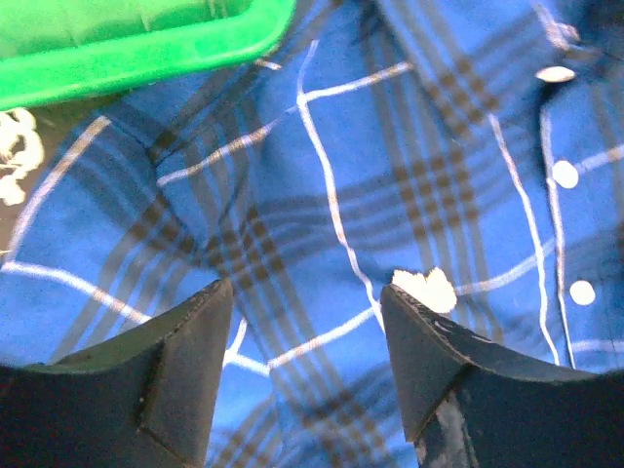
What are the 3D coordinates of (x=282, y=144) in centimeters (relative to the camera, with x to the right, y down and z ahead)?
(-1.5, -4.4, 18.0)

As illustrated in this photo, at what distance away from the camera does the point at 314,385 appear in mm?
223

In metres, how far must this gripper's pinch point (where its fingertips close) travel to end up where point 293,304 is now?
0.056

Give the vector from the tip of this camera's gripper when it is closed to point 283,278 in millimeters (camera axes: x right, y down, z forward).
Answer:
(-14, 2, 49)

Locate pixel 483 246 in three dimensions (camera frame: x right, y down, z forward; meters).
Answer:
(0.095, 0.005, 0.212)

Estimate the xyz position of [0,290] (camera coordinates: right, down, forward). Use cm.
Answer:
(-13.8, 2.3, 16.6)

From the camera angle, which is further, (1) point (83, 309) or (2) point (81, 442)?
(1) point (83, 309)

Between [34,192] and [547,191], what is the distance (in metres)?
0.254

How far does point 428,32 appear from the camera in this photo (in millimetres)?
164

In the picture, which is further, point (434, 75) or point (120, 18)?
point (434, 75)

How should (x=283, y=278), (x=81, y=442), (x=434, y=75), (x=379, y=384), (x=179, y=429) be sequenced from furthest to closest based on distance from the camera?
(x=379, y=384)
(x=283, y=278)
(x=434, y=75)
(x=179, y=429)
(x=81, y=442)

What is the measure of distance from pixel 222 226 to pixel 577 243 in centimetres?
20.6

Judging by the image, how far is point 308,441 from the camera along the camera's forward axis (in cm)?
22.6

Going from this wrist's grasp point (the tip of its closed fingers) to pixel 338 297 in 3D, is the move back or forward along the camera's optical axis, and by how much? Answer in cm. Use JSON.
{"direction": "forward", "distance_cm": 5.5}

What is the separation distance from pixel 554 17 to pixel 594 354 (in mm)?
217

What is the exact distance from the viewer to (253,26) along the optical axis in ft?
0.358

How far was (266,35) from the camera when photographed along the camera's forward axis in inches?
4.35

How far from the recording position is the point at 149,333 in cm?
8.8

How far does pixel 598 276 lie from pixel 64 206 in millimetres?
304

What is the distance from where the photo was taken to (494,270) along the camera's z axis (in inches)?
8.68

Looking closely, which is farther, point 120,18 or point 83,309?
point 83,309

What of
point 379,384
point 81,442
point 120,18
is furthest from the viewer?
point 379,384

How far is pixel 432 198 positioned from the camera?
7.94 inches

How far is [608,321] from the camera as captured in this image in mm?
253

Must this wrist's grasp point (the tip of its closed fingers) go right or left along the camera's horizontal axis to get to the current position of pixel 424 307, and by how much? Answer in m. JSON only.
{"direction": "right", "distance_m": 0.034}

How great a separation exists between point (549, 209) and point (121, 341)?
22.1 centimetres

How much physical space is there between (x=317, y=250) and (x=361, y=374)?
82 mm
